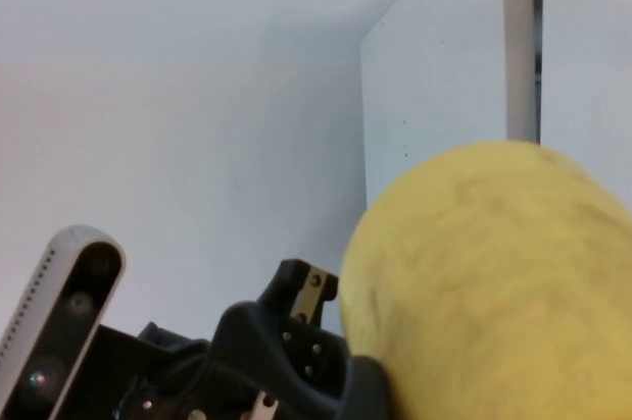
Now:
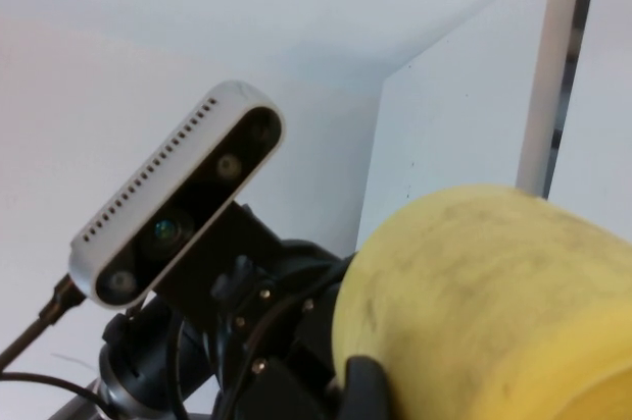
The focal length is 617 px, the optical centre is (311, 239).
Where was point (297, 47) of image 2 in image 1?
[265, 29]
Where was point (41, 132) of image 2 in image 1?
[36, 169]
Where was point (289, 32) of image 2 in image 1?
[253, 15]
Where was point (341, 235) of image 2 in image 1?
[351, 206]
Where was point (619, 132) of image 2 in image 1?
[596, 43]
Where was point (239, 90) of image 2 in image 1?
moved
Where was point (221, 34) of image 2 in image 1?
[187, 33]
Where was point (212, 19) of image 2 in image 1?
[175, 20]
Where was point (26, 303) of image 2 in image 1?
hidden
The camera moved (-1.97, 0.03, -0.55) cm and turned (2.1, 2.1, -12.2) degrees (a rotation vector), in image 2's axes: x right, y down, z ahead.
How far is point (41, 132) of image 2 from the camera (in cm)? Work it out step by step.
Same point in image 1: (36, 169)
Lens distortion: small
Corrected for the turn = (36, 169) rotated by (-2.1, -2.1, 12.2) degrees = (29, 131)
Parallax in x = 29 - 41 = -12 px
Pixels from centre = 29 - 311 = -282 px
Depth = (focal length · move right - pixels from centre · move ahead) / parallax = (617 · (-1.97) - (-282) · (-0.55)) / (-12) = (-1215.49 - 155.1) / (-12) = -1370.59 / (-12) = 114.2 cm
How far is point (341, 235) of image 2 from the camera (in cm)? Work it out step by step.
Same point in image 1: (351, 206)
Lens distortion: small
Corrected for the turn = (351, 206) rotated by (-2.1, -2.1, 12.2) degrees = (332, 235)
Parallax in x = 332 - 341 = -9 px, too small to triangulate
Estimated depth ≈ 129.5 cm
